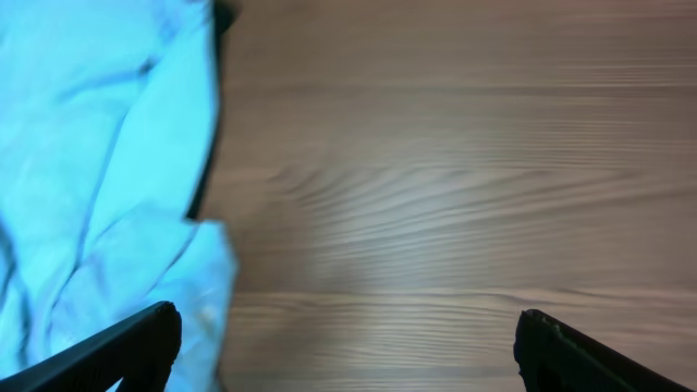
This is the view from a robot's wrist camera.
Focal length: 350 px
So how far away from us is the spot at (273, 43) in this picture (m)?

around 0.362 m

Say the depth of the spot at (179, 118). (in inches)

around 12.8 in

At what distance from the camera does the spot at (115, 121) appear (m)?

around 0.318 m

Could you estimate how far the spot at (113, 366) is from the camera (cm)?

around 7.0 cm

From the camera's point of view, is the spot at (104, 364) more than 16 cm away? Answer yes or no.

no

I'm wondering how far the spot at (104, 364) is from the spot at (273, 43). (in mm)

around 353 mm

